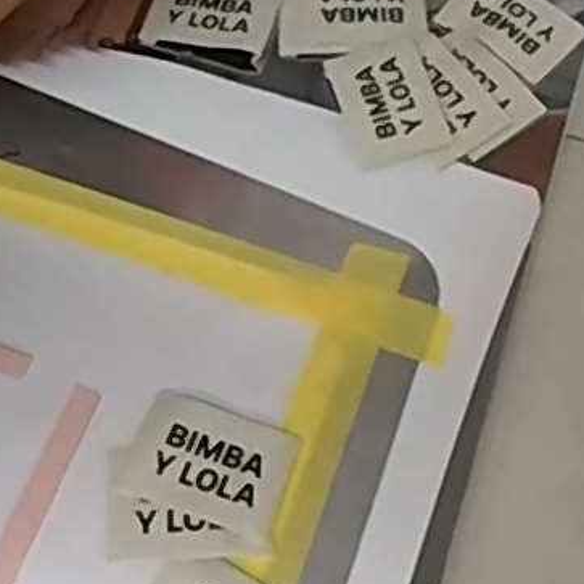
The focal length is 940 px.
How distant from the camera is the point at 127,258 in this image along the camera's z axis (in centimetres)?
38.0

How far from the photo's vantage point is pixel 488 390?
36.7cm

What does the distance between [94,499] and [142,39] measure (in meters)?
0.21

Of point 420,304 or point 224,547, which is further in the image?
point 420,304

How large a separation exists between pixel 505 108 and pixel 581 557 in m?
0.19

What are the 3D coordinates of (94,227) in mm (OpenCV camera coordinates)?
(-82, -27, 387)

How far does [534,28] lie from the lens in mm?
432

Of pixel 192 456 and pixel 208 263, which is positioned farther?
pixel 208 263

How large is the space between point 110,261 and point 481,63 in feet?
0.61

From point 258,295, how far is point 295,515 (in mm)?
90

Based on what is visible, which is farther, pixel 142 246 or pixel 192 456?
pixel 142 246

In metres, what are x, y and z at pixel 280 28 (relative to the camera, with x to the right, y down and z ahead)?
(-0.005, -0.121, 0.433)

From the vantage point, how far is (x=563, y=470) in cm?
35.8

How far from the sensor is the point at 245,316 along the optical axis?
1.220ft

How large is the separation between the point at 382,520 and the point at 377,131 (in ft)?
0.55

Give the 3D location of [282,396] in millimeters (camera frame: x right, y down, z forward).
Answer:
(-4, 40, 357)

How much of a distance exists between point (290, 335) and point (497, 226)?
9.9 cm

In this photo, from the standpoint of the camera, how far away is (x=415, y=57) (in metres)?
0.42

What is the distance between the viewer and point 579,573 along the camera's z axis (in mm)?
344

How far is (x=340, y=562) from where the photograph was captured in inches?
13.05

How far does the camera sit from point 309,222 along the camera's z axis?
39.1 cm
